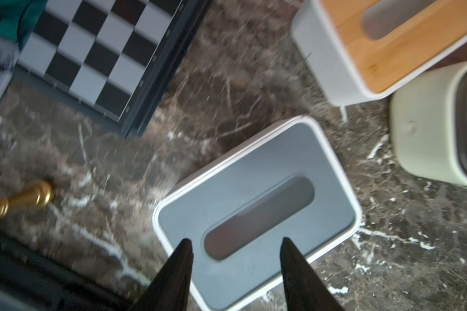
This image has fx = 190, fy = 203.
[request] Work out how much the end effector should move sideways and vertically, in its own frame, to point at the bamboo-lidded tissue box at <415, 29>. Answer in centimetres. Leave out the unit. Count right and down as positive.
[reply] 17.5, -9.7
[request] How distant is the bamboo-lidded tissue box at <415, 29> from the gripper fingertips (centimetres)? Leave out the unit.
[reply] 24.7
